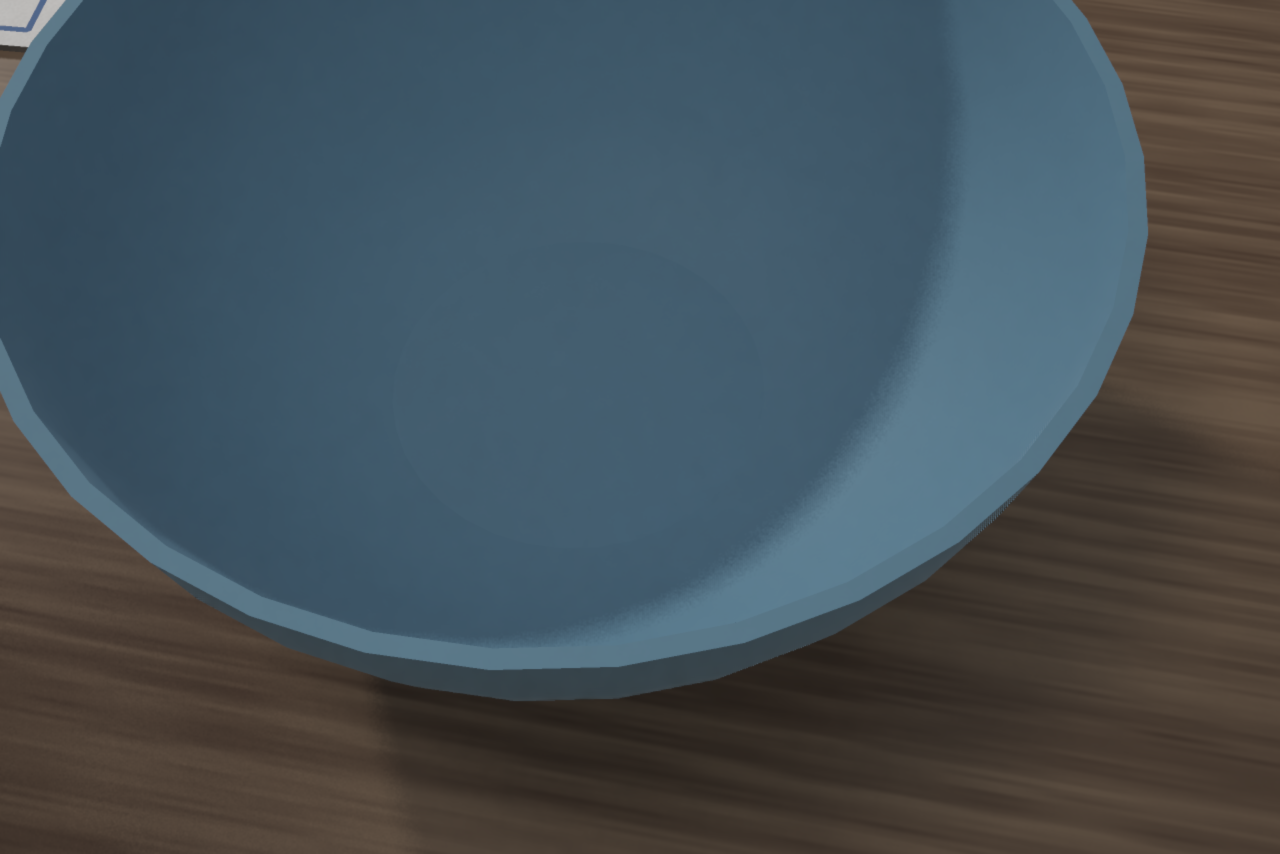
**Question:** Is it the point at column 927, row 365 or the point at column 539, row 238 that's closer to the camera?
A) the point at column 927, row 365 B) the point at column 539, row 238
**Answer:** A

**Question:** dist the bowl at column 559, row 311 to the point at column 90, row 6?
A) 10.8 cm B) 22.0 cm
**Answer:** A

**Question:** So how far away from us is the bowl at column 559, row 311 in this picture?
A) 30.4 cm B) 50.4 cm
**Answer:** A

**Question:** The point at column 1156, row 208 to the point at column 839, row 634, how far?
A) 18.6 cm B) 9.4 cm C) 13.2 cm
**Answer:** C

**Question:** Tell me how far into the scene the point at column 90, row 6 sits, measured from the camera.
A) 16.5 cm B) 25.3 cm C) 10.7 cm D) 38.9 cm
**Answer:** B

